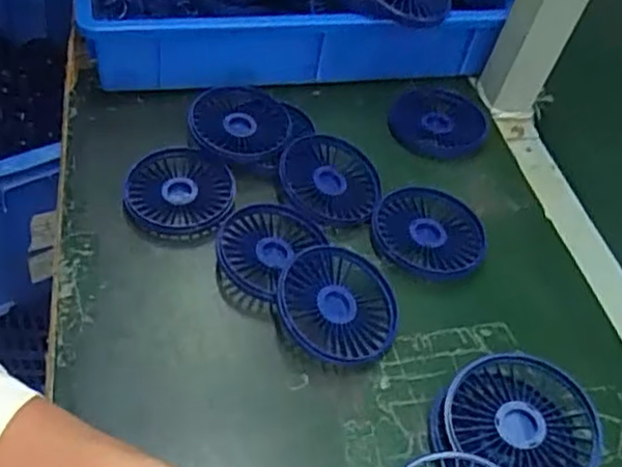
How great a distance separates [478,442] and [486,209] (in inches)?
8.63

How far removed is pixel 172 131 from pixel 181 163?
32mm

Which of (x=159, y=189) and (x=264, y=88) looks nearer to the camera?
(x=159, y=189)

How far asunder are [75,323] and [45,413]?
157 mm

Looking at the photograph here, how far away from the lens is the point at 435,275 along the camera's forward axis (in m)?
0.52

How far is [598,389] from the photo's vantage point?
18.96 inches

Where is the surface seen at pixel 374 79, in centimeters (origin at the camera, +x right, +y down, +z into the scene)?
(6.1, -15.1, 66.7)

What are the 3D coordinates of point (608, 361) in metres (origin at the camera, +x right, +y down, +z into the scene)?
(0.206, 0.089, 0.503)

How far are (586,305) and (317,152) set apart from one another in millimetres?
236

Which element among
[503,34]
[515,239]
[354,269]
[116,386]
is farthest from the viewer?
[503,34]

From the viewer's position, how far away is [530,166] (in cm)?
62.7

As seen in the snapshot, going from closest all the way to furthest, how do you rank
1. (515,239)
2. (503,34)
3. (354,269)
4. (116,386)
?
1. (116,386)
2. (354,269)
3. (515,239)
4. (503,34)

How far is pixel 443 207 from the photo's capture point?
0.55 meters

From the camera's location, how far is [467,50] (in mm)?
664

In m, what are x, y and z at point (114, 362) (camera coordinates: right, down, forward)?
(-0.130, 0.086, 0.442)

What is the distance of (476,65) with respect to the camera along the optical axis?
2.248 ft

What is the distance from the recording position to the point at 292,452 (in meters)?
0.42

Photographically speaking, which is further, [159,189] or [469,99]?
[469,99]

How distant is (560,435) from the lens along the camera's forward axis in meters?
0.43

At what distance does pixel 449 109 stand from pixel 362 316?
0.25 meters

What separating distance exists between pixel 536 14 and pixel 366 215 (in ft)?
0.77

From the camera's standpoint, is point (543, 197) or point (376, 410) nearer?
point (376, 410)

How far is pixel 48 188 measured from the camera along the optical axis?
674 mm
